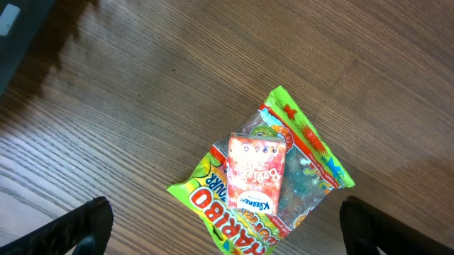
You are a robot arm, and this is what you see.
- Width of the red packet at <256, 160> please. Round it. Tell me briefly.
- The physical width of the red packet at <256, 160> comes out to 5 cm.
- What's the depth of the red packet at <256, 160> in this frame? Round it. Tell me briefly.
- The camera is separated from the red packet at <256, 160> by 21 cm.
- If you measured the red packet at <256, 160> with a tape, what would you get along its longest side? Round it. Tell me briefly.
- The longest measurement of the red packet at <256, 160> is around 7 cm.
